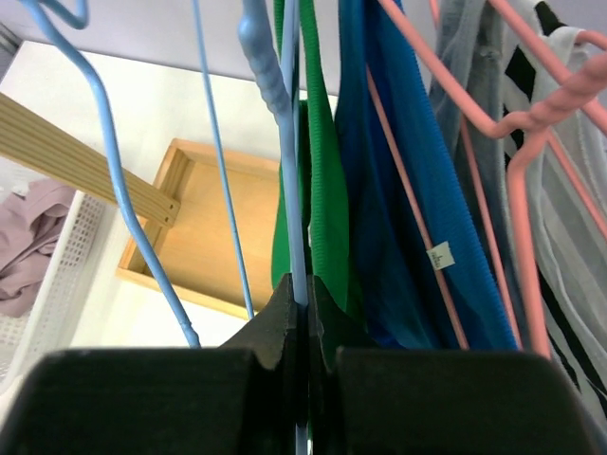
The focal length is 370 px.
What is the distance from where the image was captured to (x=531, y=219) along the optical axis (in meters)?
0.24

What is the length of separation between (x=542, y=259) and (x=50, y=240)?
0.64 meters

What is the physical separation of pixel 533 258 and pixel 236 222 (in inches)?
20.88

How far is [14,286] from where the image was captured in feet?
1.90

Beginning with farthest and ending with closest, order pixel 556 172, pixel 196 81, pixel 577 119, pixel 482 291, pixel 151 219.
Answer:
1. pixel 196 81
2. pixel 151 219
3. pixel 556 172
4. pixel 577 119
5. pixel 482 291

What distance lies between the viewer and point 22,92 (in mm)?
729

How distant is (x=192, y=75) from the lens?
2.273 ft

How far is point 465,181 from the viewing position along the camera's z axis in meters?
0.20

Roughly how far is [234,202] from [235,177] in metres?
0.04

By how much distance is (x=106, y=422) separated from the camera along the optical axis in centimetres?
3.0

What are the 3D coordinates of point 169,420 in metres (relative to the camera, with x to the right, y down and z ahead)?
(-0.011, 0.015, 0.030)

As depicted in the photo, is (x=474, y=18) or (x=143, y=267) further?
(x=143, y=267)

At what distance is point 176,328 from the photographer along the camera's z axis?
1.862 ft

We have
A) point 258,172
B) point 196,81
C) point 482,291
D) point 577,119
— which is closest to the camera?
point 482,291

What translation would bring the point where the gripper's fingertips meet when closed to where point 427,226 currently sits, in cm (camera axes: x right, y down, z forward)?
(6.4, -2.2, 4.4)

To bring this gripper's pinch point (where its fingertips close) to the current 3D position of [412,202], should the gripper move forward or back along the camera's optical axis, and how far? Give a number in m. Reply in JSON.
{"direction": "forward", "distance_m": 0.056}

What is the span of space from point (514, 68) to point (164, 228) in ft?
1.76

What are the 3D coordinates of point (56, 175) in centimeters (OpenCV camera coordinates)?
(-25.5, -5.7, 37.3)

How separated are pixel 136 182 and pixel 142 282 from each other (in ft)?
0.48

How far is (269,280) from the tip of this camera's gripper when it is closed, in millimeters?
425

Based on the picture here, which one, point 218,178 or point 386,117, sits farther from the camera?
point 218,178

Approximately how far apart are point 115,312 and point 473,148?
1.901ft

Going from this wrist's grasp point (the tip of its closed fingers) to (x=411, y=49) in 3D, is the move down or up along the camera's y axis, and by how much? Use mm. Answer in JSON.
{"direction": "up", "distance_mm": 94}

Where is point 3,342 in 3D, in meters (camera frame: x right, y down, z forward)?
(-0.486, 0.178, 0.587)

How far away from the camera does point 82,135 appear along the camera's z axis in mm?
686

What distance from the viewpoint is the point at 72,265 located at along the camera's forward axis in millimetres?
564

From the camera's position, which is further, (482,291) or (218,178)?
(218,178)
